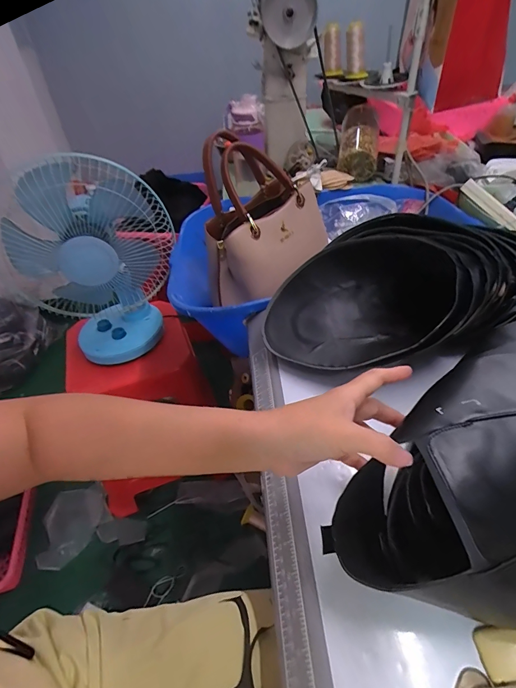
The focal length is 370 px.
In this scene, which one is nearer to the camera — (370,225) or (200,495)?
(370,225)

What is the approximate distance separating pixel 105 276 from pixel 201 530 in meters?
0.764

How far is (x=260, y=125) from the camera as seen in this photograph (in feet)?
2.705

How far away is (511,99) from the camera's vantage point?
4.123 ft

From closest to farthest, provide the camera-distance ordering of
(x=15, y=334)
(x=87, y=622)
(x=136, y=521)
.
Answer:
(x=87, y=622)
(x=136, y=521)
(x=15, y=334)

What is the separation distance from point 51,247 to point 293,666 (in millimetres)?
699

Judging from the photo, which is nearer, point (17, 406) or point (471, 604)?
point (471, 604)

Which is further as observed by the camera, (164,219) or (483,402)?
(164,219)

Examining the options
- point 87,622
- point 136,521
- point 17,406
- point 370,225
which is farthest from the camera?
point 136,521

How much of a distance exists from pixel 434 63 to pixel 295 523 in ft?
2.938

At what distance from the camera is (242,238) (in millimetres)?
621

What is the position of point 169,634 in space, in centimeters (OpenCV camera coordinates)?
(-8.5, 28.0, 35.2)

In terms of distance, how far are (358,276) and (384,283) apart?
0.037 m

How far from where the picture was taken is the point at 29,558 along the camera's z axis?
1.004m

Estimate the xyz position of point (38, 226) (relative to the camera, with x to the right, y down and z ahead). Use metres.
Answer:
(-0.399, -0.213, 0.667)

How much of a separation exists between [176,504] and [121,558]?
193 millimetres

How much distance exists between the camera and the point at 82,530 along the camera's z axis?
1072 millimetres

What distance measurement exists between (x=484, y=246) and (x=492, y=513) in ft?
1.028

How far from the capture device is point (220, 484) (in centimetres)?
116.8

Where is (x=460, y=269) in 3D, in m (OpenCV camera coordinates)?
(0.216, -0.079, 0.391)

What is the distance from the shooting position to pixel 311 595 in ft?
0.969

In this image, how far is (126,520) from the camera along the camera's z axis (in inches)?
42.82

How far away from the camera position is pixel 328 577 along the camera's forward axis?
0.299m
